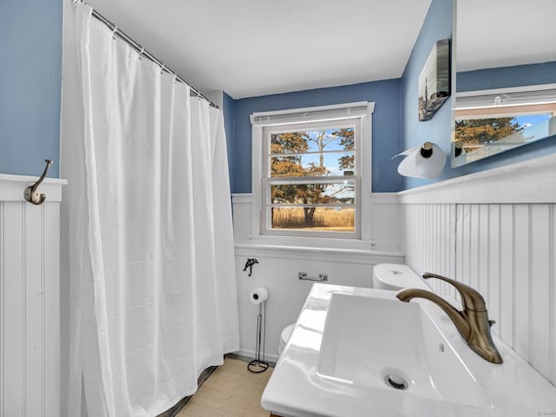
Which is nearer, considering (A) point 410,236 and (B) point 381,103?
(A) point 410,236

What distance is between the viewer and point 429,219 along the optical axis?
132 centimetres

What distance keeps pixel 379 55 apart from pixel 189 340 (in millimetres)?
2191

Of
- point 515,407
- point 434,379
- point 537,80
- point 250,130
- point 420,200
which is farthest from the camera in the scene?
point 250,130

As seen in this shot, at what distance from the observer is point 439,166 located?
3.60 ft

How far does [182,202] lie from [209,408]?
1.30 metres

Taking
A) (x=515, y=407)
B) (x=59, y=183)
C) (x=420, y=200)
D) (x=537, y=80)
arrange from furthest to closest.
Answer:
(x=420, y=200), (x=59, y=183), (x=537, y=80), (x=515, y=407)

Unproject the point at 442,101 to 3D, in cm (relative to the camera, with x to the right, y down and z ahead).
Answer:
(71, -46, 113)

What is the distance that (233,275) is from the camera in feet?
6.97

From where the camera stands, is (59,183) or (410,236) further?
(410,236)

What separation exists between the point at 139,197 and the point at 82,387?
0.85 metres

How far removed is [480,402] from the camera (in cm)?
47

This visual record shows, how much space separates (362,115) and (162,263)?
181cm

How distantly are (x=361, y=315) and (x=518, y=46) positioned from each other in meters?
0.87

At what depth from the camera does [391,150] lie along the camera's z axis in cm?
205

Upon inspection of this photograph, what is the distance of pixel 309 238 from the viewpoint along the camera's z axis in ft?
7.31

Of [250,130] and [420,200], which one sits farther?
[250,130]

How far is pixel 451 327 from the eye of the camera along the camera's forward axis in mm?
723

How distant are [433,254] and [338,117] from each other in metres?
1.32

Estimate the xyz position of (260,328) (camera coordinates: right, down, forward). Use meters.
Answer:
(-0.15, 1.01, 2.18)

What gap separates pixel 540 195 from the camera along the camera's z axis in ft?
1.77

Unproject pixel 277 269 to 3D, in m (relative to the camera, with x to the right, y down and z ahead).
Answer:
(-0.01, 0.51, 2.14)

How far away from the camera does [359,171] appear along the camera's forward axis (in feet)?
7.11
